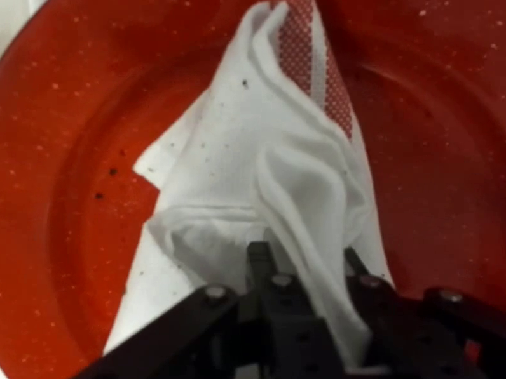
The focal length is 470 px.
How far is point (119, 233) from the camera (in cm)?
19.4
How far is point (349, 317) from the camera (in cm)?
11.6
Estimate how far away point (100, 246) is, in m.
0.20
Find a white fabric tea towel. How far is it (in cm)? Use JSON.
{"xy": [256, 164], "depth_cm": 15.2}
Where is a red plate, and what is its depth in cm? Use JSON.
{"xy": [477, 59], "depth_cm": 15.5}
